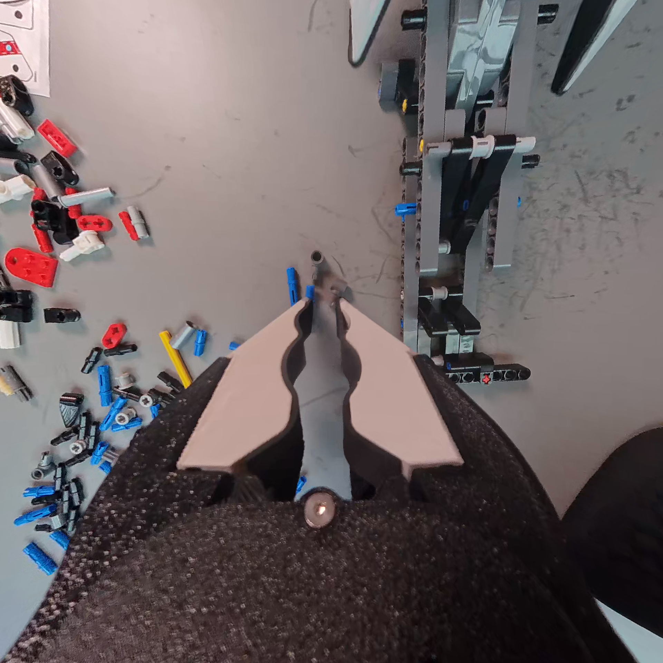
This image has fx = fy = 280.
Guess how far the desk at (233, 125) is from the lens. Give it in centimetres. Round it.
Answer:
15 centimetres.
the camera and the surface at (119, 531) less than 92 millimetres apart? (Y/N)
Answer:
Y.
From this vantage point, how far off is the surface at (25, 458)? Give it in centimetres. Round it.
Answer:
17 centimetres.
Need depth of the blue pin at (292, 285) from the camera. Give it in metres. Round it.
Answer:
0.16 metres.
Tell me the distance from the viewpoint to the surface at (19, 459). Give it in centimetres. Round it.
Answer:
17 centimetres.
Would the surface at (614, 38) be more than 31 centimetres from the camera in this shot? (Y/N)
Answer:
N.
